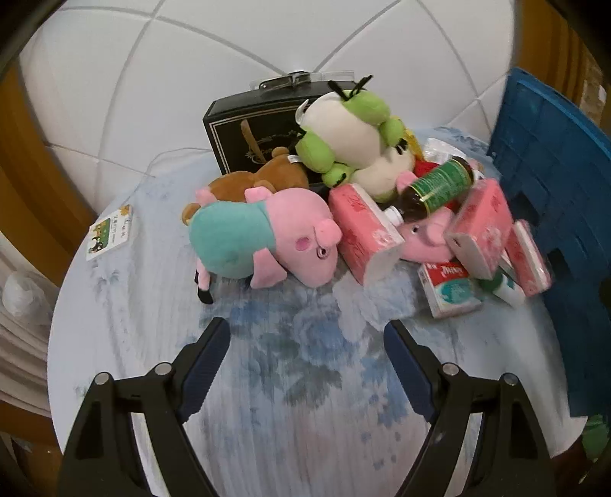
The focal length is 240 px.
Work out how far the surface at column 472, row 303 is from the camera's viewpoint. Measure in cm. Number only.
25.2
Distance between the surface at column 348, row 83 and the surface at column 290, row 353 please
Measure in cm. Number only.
44.2
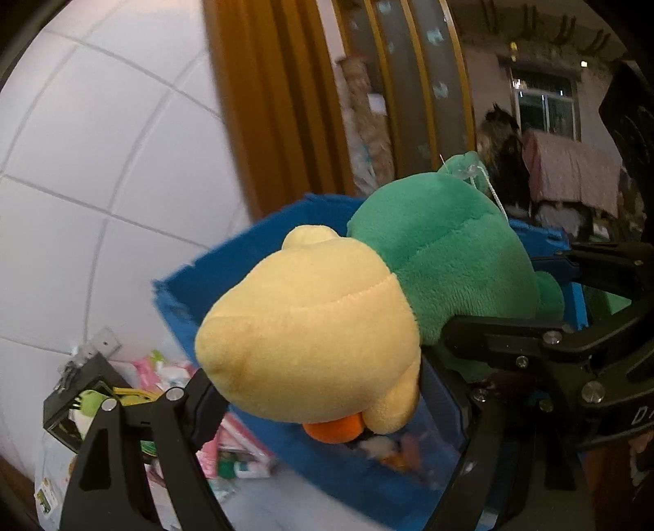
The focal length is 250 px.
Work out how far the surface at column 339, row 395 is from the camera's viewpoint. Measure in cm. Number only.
7.6
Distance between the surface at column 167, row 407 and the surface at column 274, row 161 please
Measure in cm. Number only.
77.0
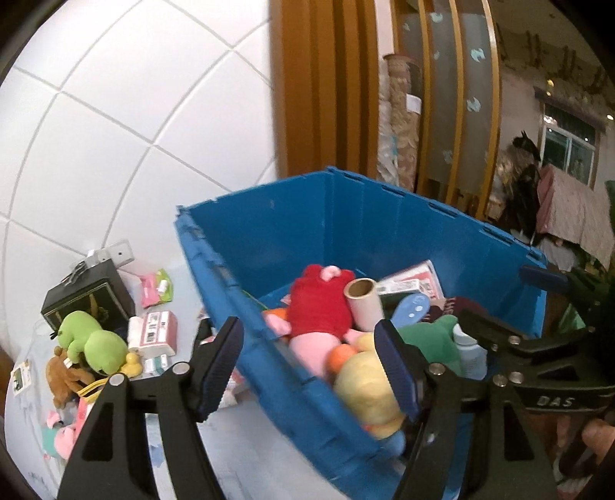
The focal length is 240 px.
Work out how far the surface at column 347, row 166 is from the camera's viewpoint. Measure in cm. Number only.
90.6
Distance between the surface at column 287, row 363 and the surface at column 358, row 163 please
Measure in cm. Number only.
95.7
